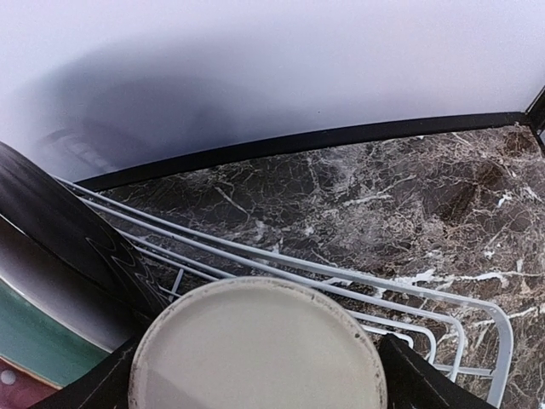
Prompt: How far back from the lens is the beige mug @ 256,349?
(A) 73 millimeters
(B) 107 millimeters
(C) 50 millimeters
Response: (A) 73 millimeters

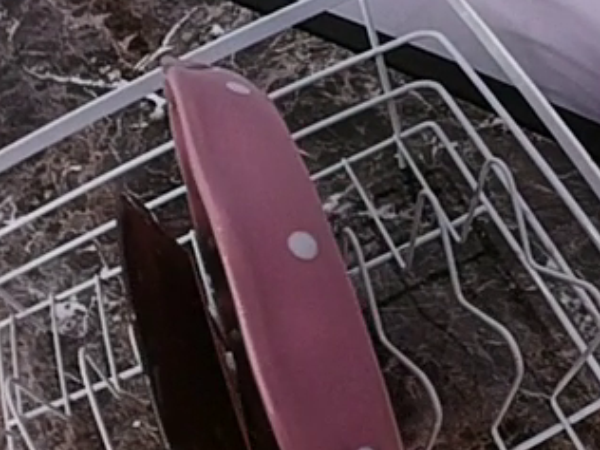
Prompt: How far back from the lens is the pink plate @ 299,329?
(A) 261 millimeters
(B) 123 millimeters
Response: (B) 123 millimeters

